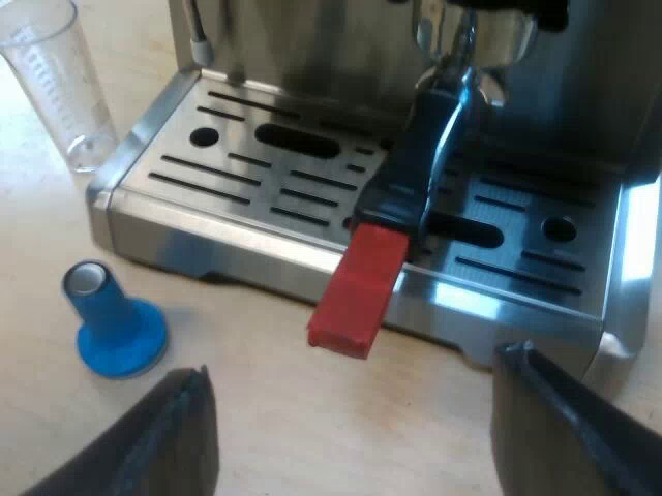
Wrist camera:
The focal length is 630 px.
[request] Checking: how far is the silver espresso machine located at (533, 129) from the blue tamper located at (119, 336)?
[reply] roughly 10.6 inches
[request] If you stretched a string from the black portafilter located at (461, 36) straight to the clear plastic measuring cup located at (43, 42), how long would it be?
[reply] roughly 9.7 inches
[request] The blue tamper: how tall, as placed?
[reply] roughly 2.8 inches
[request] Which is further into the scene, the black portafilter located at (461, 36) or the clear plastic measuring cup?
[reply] the clear plastic measuring cup
